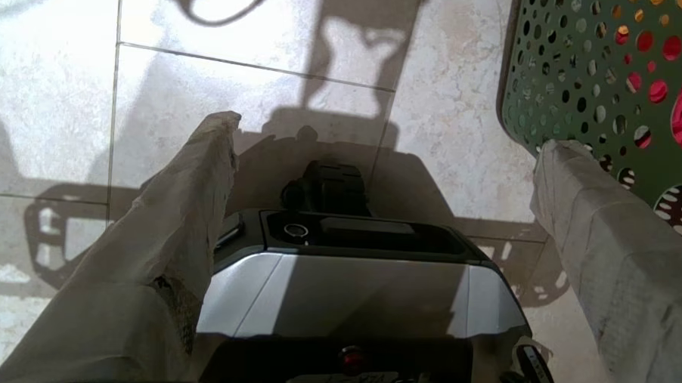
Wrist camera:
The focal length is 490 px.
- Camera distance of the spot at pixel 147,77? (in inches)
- 23.4 in.
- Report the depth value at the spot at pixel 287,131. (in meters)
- 0.669 m.
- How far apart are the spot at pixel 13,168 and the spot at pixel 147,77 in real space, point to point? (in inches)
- 7.8 in.
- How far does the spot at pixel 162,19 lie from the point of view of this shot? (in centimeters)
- 57.4 cm.
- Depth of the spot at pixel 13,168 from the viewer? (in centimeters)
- 59.7 cm.
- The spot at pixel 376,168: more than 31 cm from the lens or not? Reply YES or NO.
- YES.
